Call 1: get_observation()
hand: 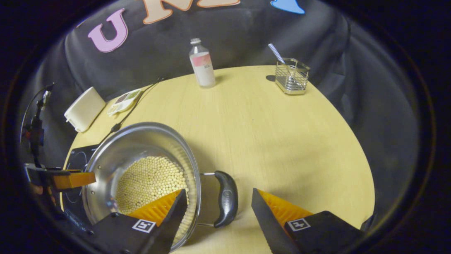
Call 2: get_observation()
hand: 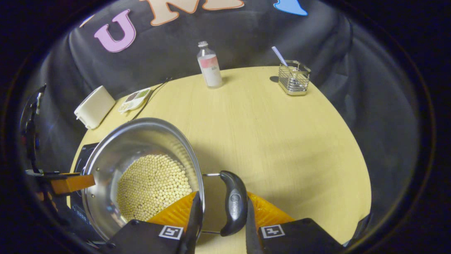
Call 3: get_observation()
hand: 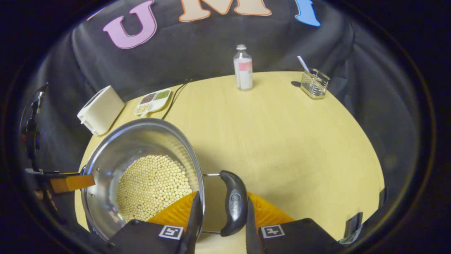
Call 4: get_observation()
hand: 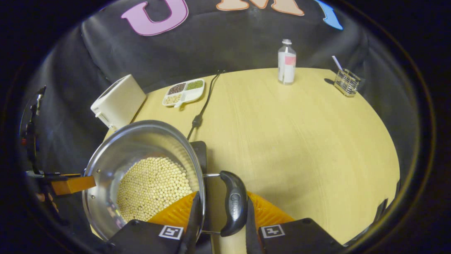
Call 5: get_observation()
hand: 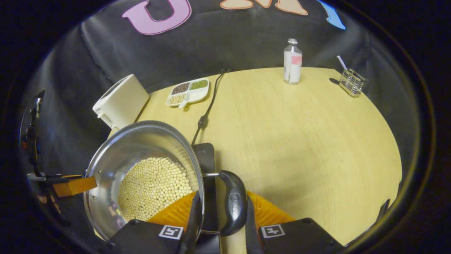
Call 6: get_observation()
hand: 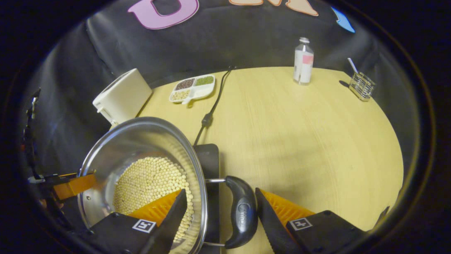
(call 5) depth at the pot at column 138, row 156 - 0.233 metres
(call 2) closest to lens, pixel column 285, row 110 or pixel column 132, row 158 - Pixel column 132, row 158
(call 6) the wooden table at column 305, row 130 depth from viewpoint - 0.275 metres
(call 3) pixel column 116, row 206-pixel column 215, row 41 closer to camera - Pixel column 116, row 206
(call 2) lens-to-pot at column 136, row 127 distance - 0.199 metres
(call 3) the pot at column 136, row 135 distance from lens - 0.211 metres
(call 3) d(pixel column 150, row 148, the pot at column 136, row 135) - 0.041 metres
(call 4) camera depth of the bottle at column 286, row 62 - 0.369 metres
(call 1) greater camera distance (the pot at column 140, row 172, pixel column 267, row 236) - The pot at column 140, row 172
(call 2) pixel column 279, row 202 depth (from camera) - 0.184 metres
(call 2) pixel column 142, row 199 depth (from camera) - 0.175 metres
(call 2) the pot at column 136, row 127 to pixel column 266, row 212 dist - 0.238 metres
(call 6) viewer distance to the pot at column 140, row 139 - 0.204 metres
